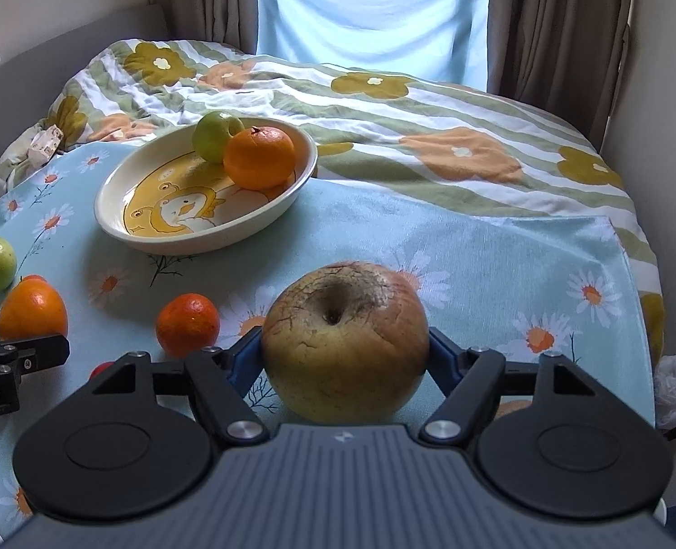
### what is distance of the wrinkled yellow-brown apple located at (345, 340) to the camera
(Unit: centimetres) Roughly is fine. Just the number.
11

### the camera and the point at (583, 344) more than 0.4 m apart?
no

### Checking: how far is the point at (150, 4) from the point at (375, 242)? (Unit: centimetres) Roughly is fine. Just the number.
198

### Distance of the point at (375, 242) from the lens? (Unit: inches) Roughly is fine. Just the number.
10

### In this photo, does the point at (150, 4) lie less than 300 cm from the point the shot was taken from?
yes

